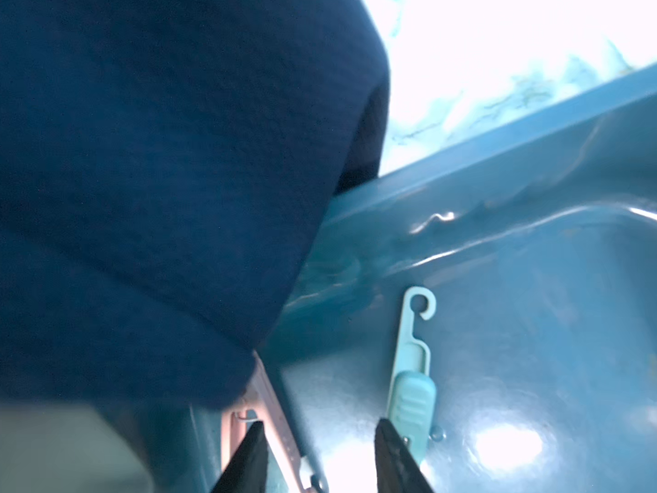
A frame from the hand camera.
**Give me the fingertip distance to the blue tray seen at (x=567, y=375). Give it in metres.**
Around 0.098 m

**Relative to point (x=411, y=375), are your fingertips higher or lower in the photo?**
Lower

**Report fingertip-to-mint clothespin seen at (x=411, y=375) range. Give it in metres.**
Around 0.041 m

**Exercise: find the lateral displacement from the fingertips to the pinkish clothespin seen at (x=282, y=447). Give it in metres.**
Left by 0.012 m

